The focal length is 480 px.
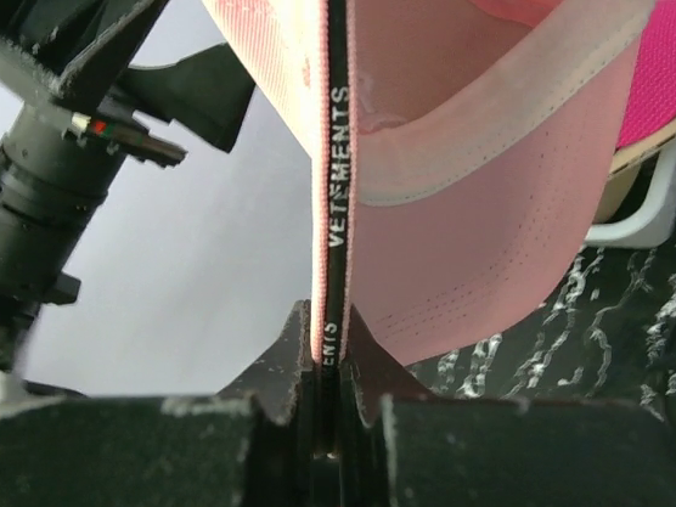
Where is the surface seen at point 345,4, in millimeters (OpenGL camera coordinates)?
(1, 36, -68)

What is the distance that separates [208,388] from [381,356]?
839 millimetres

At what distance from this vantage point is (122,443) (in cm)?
3.2

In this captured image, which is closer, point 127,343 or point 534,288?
point 534,288

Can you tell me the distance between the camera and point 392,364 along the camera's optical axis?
9.3cm

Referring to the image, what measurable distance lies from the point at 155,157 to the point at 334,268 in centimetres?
21.1

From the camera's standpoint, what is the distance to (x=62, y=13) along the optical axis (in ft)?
0.659

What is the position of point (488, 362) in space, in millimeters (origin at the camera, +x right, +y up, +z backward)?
(175, -127, -555)

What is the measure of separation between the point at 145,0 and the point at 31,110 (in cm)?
9.1

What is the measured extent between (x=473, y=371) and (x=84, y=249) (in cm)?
58.7

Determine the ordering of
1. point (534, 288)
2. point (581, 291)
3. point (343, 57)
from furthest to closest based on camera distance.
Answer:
point (581, 291), point (534, 288), point (343, 57)

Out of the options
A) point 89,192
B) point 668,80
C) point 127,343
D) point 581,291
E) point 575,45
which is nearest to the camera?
point 575,45

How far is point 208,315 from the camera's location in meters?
0.829

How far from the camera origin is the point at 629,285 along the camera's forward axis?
18.24 inches

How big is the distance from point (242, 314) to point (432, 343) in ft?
2.320

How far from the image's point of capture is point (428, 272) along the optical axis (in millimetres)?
174

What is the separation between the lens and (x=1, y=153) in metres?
0.251

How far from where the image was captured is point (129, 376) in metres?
0.801

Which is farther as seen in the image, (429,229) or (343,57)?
(429,229)

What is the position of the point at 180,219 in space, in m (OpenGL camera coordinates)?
(-0.254, 0.055, -0.766)

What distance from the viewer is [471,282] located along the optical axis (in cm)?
18.3

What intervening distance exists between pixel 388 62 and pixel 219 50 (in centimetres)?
15.7
